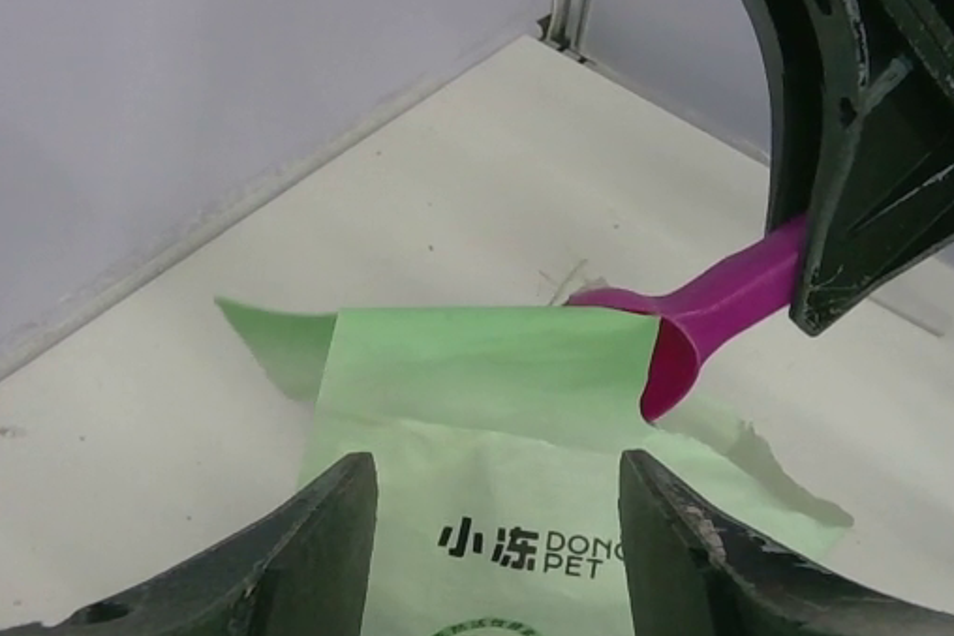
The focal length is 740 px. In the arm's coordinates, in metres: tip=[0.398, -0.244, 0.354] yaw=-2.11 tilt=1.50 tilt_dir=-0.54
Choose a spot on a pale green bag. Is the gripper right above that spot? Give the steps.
Pale green bag: pixel (496, 417)
Where the gripper would land: (474, 627)
Offset right in the picture ≈ 0.004 m
Offset up in the picture ≈ 0.049 m
Picture right, in the arm's axes = (cos(yaw), sin(yaw)) = (cos(-2.11), sin(-2.11)) = (-0.513, -0.858)
Picture up, in the arm's axes = (-sin(yaw), cos(yaw)) = (0.858, -0.513)
Move = offset right · picture right + offset up · picture up = 0.004 · (-0.513, -0.858) + 0.049 · (0.858, -0.513) = (0.040, -0.029) m
New position = tip + move = (0.398, -0.244) + (0.040, -0.029) = (0.438, -0.273) m
Length of the move = √(0.040² + (-0.029)²) = 0.049 m
Lined up (within 0.02 m)? 0.049 ≥ 0.02, so no
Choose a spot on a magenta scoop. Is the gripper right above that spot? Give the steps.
Magenta scoop: pixel (746, 287)
Where the gripper would land: (474, 627)
Offset right in the picture ≈ 0.095 m
Offset up in the picture ≈ 0.107 m
Picture right, in the arm's axes = (cos(yaw), sin(yaw)) = (cos(-2.11), sin(-2.11)) = (-0.513, -0.858)
Picture up, in the arm's axes = (-sin(yaw), cos(yaw)) = (0.858, -0.513)
Move = offset right · picture right + offset up · picture up = 0.095 · (-0.513, -0.858) + 0.107 · (0.858, -0.513) = (0.043, -0.136) m
New position = tip + move = (0.398, -0.244) + (0.043, -0.136) = (0.441, -0.380) m
Length of the move = √(0.043² + (-0.136)²) = 0.143 m
Lined up (within 0.02 m)? 0.143 ≥ 0.02, so no
